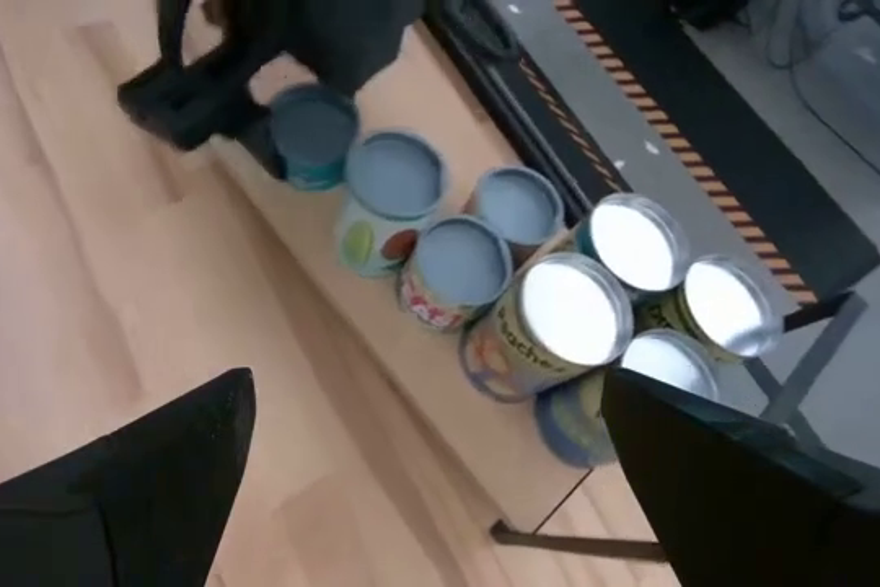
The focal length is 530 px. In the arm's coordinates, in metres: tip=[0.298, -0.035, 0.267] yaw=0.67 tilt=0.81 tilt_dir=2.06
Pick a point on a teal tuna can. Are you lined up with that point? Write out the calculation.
Teal tuna can: pixel (313, 127)
Going straight down, the gripper lands at: (325, 498)
Offset right in the image ~ -0.028 m
Offset up in the image ~ 0.224 m
Image right, in the arm's axes = (cos(yaw), sin(yaw)) = (cos(0.67), sin(0.67)) = (0.784, 0.621)
Image up, in the arm's axes = (-sin(yaw), cos(yaw)) = (-0.621, 0.784)
Move = offset right * image right + offset up * image up = -0.028 * (0.784, 0.621) + 0.224 * (-0.621, 0.784) = (-0.161, 0.158) m
New position = tip + move = (0.298, -0.035) + (-0.161, 0.158) = (0.137, 0.123) m
Distance to move = sqrt((-0.161)**2 + 0.158**2) = 0.226 m
Lined up (within 0.02 m)? 0.226 >= 0.02, so no
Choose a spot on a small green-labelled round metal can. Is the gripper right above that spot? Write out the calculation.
Small green-labelled round metal can: pixel (714, 308)
Going straight down, the gripper lands at: (325, 498)
Offset right in the image ~ 0.223 m
Offset up in the image ~ 0.103 m
Image right, in the arm's axes = (cos(yaw), sin(yaw)) = (cos(0.67), sin(0.67)) = (0.784, 0.621)
Image up, in the arm's axes = (-sin(yaw), cos(yaw)) = (-0.621, 0.784)
Move = offset right * image right + offset up * image up = 0.223 * (0.784, 0.621) + 0.103 * (-0.621, 0.784) = (0.111, 0.219) m
New position = tip + move = (0.298, -0.035) + (0.111, 0.219) = (0.409, 0.184) m
Distance to move = sqrt(0.111**2 + 0.219**2) = 0.246 m
Lined up (within 0.02 m)? 0.246 >= 0.02, so no
